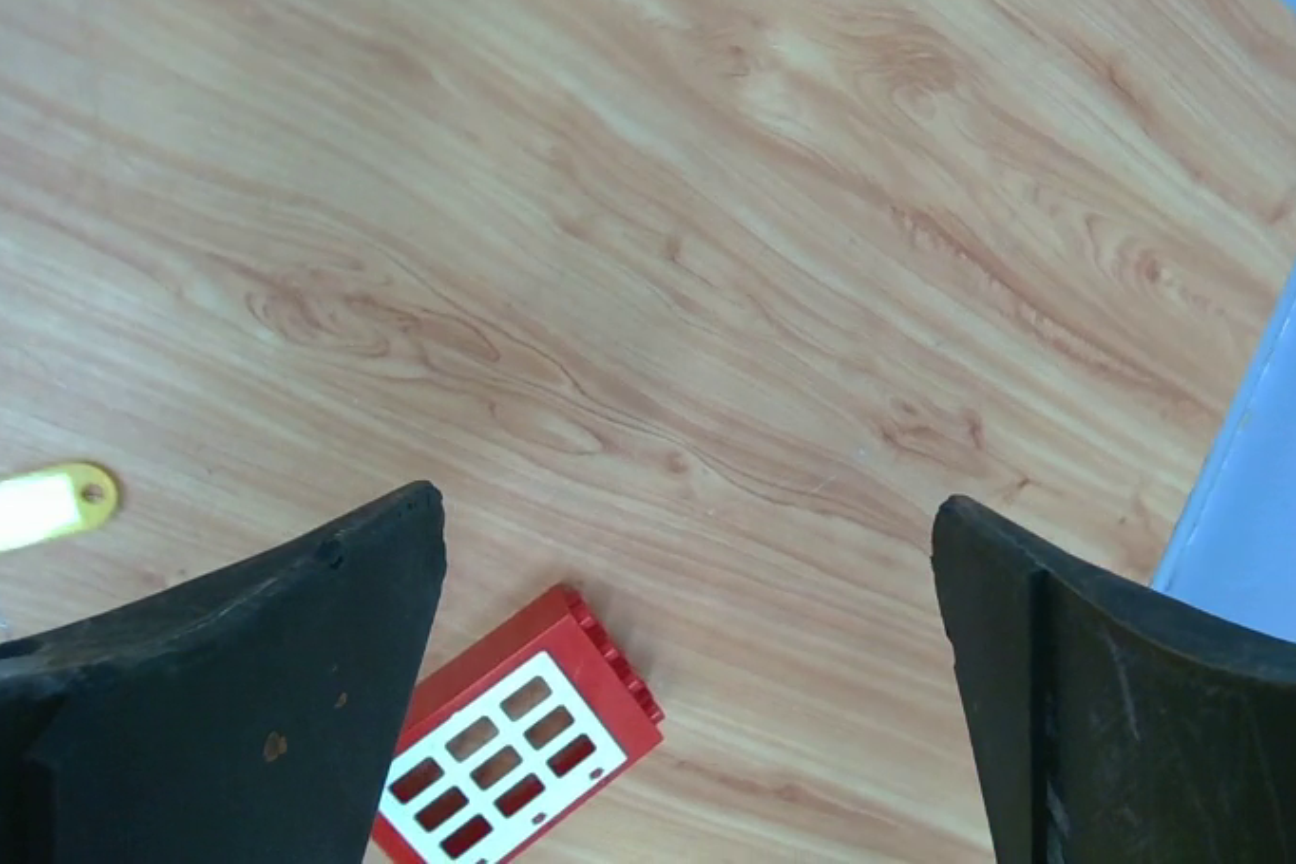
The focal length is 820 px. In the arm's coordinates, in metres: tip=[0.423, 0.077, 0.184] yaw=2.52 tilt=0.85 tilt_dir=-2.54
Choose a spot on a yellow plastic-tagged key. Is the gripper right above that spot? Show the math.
Yellow plastic-tagged key: pixel (48, 504)
Going straight down, the gripper lands at: (547, 413)
Error right in the picture: about -0.157 m
Error up in the picture: about -0.021 m
Picture right, in the arm's axes = (cos(yaw), sin(yaw)) = (cos(2.52), sin(2.52)) = (-0.813, 0.582)
Picture up, in the arm's axes = (-sin(yaw), cos(yaw)) = (-0.582, -0.813)
Move = error right * picture right + error up * picture up = -0.157 * (-0.813, 0.582) + (-0.021) * (-0.582, -0.813) = (0.140, -0.074) m
New position = tip + move = (0.423, 0.077) + (0.140, -0.074) = (0.563, 0.003) m
Length of the move = sqrt(0.140^2 + (-0.074)^2) = 0.158 m
Lined up (within 0.02 m)? 0.158 >= 0.02, so no
